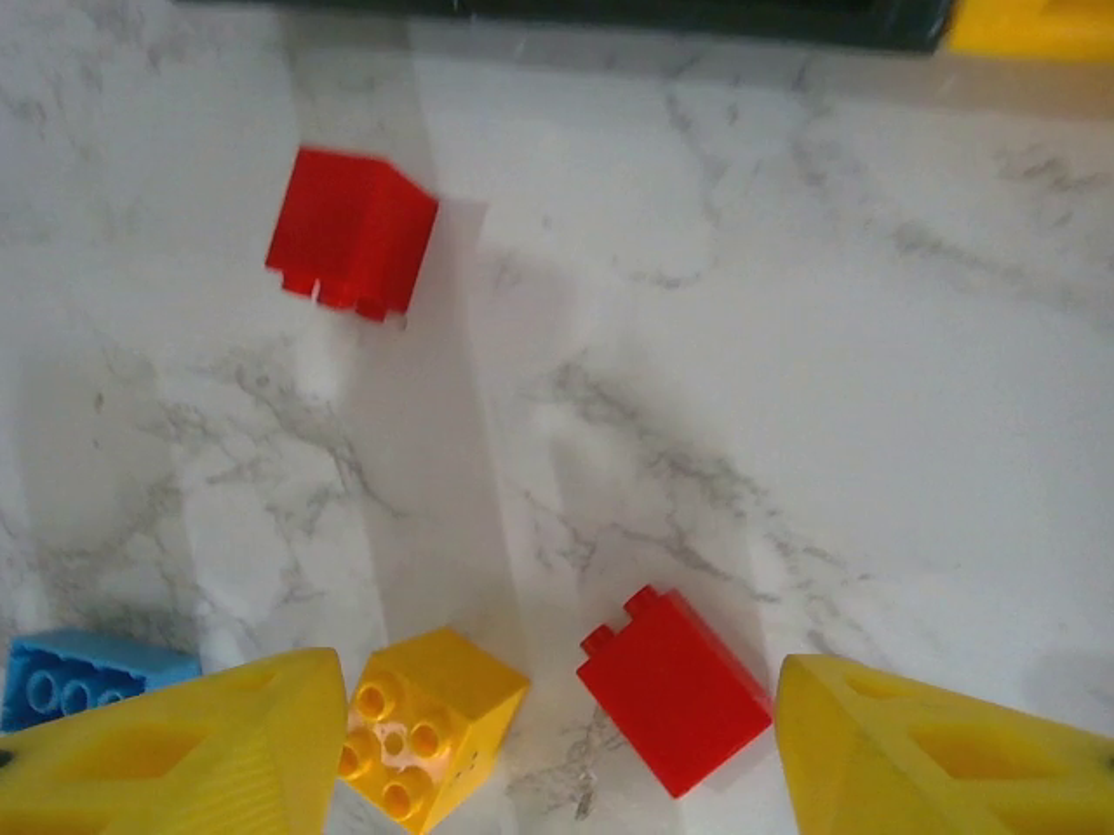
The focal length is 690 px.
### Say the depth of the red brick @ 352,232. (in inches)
About 7.5 inches.

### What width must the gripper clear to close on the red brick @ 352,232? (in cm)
About 4.3 centimeters.

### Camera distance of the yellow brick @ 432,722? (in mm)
About 157 millimeters.

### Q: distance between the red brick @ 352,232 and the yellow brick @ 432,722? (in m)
About 0.130 meters.

